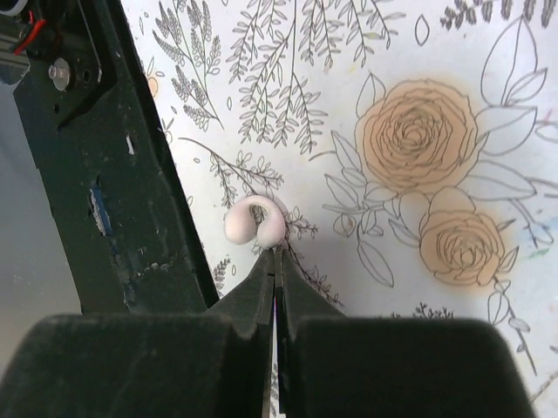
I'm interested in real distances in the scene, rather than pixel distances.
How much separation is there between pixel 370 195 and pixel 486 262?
4.5 centimetres

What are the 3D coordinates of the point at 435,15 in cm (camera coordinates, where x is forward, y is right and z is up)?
(11.2, 5.2, 6.6)

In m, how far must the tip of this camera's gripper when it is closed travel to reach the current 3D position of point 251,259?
0.018

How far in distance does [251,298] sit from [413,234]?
67mm

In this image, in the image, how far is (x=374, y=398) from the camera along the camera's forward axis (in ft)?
0.098

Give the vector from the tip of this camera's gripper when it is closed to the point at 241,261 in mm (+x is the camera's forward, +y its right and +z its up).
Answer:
(17, -17, -4)

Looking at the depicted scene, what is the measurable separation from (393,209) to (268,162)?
58mm

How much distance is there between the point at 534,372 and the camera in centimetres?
11.0

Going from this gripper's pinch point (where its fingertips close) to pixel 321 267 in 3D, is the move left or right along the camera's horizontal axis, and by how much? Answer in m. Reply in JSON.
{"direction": "right", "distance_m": 0.019}

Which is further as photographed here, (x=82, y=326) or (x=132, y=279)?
(x=132, y=279)

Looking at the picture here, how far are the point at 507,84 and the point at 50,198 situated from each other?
28.3cm

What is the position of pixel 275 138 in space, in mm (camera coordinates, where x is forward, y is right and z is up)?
(148, -1, 32)

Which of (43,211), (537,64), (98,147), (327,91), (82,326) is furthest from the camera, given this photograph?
(43,211)

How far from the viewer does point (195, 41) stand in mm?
164

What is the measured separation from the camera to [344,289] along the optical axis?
0.461 ft

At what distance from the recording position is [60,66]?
21.2cm

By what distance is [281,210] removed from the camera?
151 mm

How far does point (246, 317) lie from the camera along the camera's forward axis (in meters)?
0.078

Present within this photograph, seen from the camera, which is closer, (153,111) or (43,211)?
(153,111)

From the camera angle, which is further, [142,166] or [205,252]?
[142,166]

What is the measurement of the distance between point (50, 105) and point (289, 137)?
0.186m

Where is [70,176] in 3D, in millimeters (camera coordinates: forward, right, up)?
(235, -145, 25)

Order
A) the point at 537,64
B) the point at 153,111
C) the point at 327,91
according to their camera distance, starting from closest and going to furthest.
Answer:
the point at 537,64
the point at 327,91
the point at 153,111

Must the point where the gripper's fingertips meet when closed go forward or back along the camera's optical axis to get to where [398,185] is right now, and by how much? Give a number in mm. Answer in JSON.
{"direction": "back", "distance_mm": 24}

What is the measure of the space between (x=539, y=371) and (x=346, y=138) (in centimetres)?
10.1

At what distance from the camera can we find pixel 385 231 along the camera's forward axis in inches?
5.08

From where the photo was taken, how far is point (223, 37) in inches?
6.14
